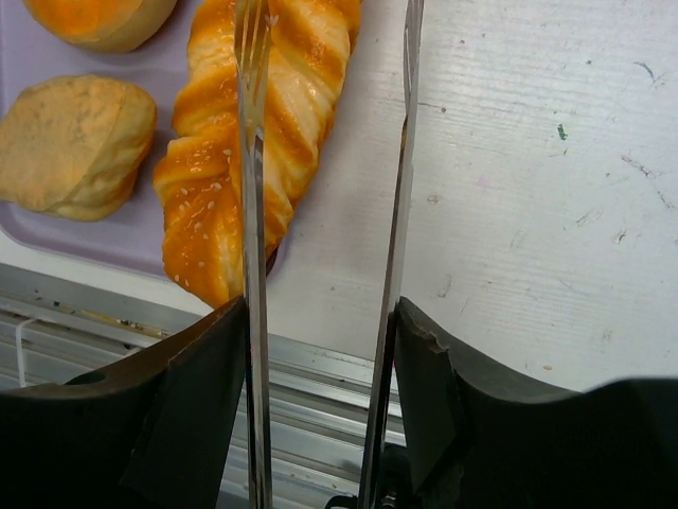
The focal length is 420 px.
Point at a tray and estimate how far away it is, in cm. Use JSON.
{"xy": [42, 245], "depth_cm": 29.8}
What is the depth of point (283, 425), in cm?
29.4
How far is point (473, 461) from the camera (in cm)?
6.4
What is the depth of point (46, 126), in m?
0.221
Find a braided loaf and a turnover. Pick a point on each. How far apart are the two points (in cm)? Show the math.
Braided loaf: pixel (289, 134), depth ≈ 19.1 cm
Turnover: pixel (79, 143), depth ≈ 21.1 cm
Gap across the image ≈ 11.1 cm
Depth gap = 21.1 − 19.1 = 2.0 cm
Total distance = √(gap across the image² + depth gap²) = √(11.1² + 2.0²) = 11.3 cm
